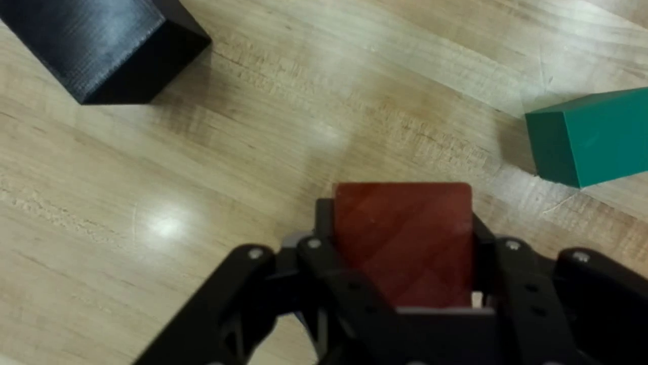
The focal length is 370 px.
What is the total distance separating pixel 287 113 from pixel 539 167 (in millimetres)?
172

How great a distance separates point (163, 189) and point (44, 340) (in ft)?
0.579

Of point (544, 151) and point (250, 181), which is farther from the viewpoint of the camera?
point (250, 181)

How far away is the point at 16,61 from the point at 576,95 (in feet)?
1.254

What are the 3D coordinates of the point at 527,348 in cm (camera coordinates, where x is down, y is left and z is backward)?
(3.3, -4.0, -7.3)

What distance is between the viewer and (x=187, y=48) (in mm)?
229

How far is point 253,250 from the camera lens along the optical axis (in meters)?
0.114

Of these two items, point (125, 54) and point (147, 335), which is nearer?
point (125, 54)

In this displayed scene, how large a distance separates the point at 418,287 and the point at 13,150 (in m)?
0.309

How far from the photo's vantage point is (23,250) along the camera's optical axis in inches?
11.61

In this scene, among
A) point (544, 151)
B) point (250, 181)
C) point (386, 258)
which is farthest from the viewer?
point (250, 181)

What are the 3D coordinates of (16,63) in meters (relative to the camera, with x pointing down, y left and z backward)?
(-0.084, 0.218, -0.263)

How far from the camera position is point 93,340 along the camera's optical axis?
30.8cm

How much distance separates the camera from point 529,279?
98 mm

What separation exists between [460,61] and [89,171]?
0.275 metres

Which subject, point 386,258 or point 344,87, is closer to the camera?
point 386,258

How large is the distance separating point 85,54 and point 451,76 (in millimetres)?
211

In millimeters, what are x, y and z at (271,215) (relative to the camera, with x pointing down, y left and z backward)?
(24, 39, -272)

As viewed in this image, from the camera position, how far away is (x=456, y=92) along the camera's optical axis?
245 millimetres

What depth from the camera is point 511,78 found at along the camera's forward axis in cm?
24.1

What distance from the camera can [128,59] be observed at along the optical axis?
19.0 cm

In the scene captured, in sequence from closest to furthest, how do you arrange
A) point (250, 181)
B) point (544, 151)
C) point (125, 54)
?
point (125, 54) → point (544, 151) → point (250, 181)

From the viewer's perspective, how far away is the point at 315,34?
24.4 centimetres
